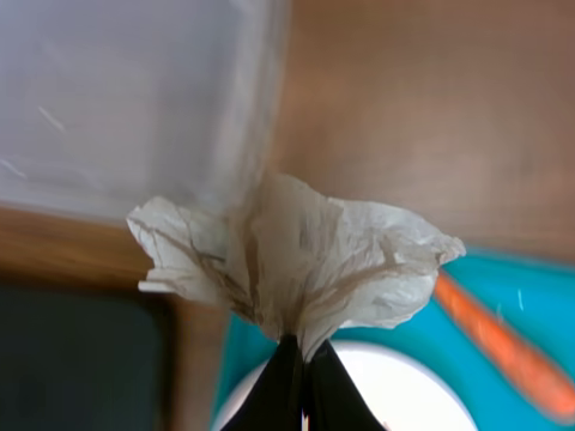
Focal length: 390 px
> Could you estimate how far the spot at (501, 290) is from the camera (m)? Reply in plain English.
The spot at (501, 290) lies at roughly 0.263 metres from the camera.
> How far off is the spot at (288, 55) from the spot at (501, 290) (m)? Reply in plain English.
Measured in 3D, the distance from the spot at (501, 290) to the spot at (288, 55) is 0.226 metres.
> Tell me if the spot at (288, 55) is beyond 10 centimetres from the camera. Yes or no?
Yes
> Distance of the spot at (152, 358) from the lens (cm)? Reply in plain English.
The spot at (152, 358) is at a depth of 29.2 centimetres.
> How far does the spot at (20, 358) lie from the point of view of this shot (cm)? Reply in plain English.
The spot at (20, 358) is at a depth of 30.5 centimetres.
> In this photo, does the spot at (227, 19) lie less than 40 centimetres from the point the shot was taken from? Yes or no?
Yes
